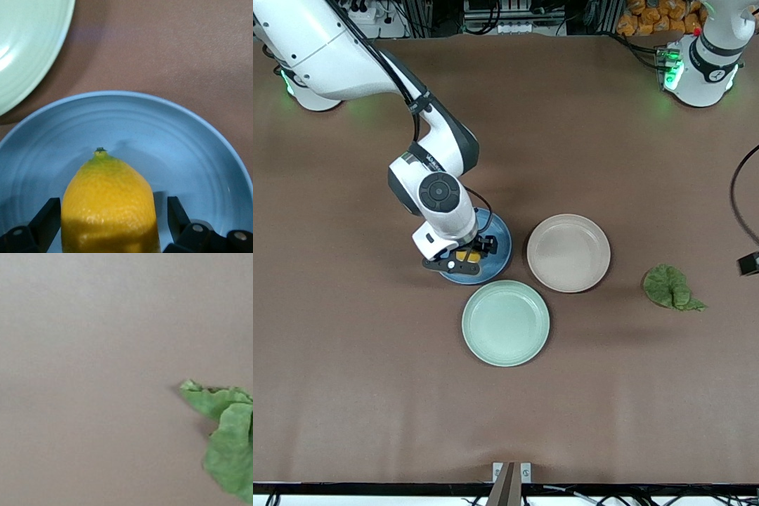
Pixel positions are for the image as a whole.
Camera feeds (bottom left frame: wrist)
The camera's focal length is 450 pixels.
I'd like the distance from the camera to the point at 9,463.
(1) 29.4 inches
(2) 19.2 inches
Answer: (2)
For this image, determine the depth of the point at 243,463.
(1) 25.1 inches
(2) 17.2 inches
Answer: (2)
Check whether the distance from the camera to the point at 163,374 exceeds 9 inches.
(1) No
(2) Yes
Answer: (2)
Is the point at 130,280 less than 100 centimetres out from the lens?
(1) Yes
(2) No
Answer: (1)
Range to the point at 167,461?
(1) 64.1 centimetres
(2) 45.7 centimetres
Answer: (2)
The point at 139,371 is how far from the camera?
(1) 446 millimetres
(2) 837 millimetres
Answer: (1)
